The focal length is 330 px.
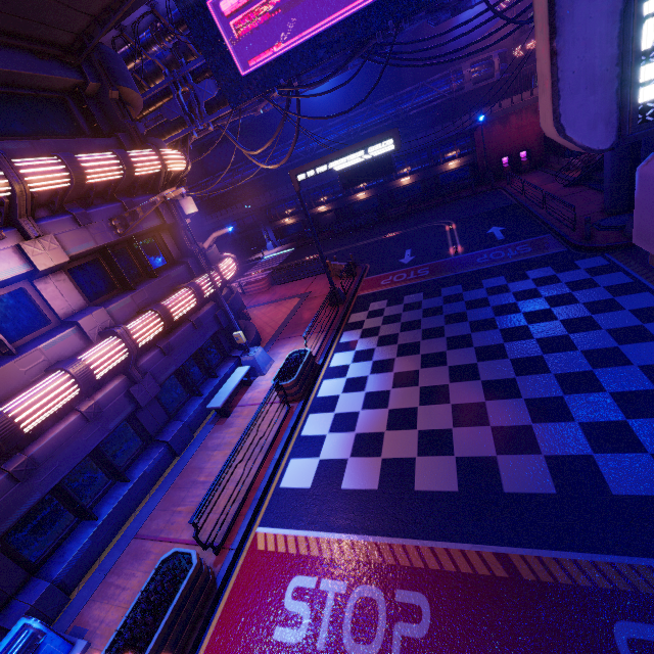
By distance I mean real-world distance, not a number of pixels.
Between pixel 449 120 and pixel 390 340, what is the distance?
3351 cm

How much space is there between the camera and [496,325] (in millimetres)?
11969

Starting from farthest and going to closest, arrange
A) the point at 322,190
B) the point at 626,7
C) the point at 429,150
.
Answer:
the point at 322,190 → the point at 429,150 → the point at 626,7

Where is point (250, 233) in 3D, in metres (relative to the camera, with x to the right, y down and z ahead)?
(-10.19, -12.51, 43.75)

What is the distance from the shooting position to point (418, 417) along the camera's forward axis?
369 inches

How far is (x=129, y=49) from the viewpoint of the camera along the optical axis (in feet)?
51.4

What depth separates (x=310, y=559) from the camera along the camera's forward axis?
22.8ft

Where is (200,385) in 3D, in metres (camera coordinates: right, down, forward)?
(-5.23, 2.43, 13.55)

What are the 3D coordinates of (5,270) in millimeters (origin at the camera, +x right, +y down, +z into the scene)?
(-7751, -1368, 7887)

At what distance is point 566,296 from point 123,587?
16.0m

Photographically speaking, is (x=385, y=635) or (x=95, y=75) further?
(x=95, y=75)

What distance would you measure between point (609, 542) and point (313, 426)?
286 inches

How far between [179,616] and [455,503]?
5.80m

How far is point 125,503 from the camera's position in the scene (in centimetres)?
949

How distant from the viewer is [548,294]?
1255 centimetres

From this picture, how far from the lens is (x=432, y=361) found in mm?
11414

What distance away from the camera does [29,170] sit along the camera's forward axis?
7.94 meters

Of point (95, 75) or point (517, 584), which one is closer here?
point (517, 584)

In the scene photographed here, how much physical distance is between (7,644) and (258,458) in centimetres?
576

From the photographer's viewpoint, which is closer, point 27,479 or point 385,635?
point 385,635

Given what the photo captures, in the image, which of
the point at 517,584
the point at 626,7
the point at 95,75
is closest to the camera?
the point at 626,7

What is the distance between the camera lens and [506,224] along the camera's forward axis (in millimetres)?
21188

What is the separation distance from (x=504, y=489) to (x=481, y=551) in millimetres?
1385
